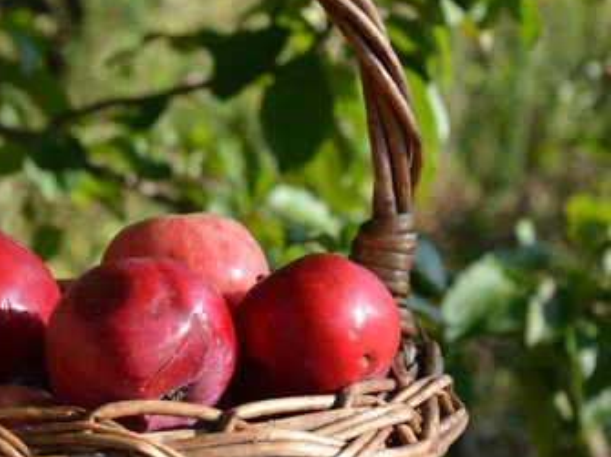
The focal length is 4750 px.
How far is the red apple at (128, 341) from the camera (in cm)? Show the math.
Edges: (45, 334), (236, 334)
Real size ≈ 6.9 cm
Size in the image = 236 - 45 = 191 px
Distance = focal length × real size / size in the image = 4750 × 6.9 / 191 = 171.6 cm
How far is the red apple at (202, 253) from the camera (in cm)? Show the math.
Edges: (126, 226), (265, 276)
Real size ≈ 5.7 cm
Size in the image = √((265 - 126)² + (276 - 226)²) = 148 px
Distance = focal length × real size / size in the image = 4750 × 5.7 / 148 = 182.9 cm
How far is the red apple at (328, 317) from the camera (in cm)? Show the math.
Edges: (234, 323), (402, 324)
Real size ≈ 6.1 cm
Size in the image = √((402 - 234)² + (324 - 323)²) = 168 px
Distance = focal length × real size / size in the image = 4750 × 6.1 / 168 = 172.5 cm
